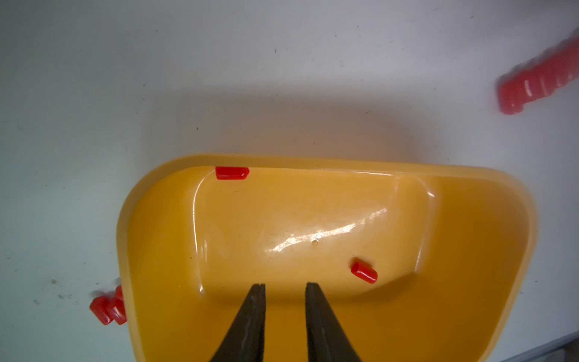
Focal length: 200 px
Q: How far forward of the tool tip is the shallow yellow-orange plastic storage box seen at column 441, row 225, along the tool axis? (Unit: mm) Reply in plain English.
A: Along where the gripper points, the separation between its tips and the shallow yellow-orange plastic storage box seen at column 441, row 225 is 83 mm.
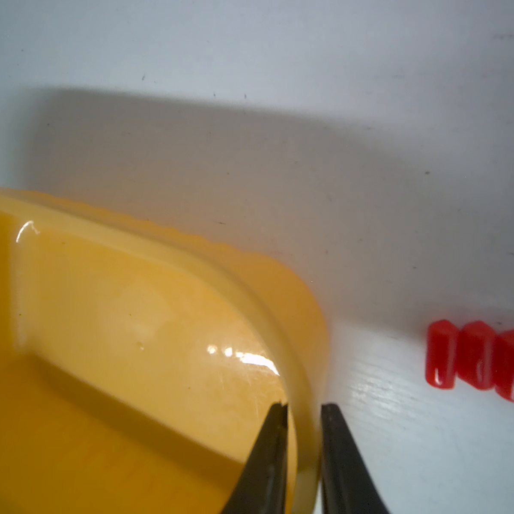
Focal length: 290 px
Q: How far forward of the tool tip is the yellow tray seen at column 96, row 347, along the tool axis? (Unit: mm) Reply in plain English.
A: Along where the gripper points, the separation between its tips and the yellow tray seen at column 96, row 347 is 77 mm.
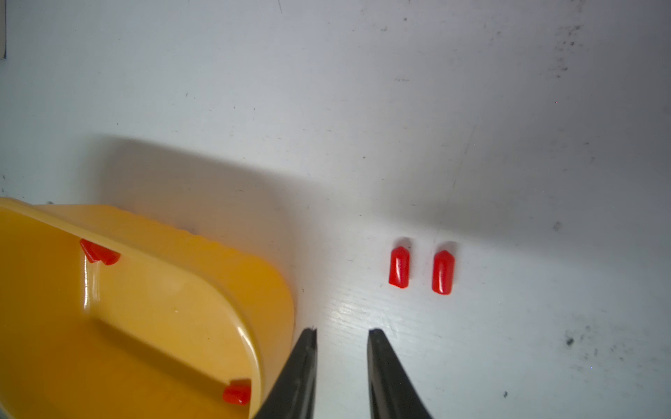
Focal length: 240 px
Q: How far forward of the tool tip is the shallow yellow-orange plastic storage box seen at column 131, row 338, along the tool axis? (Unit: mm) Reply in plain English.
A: Along where the gripper points, the separation between its tips and the shallow yellow-orange plastic storage box seen at column 131, row 338 is 84 mm.
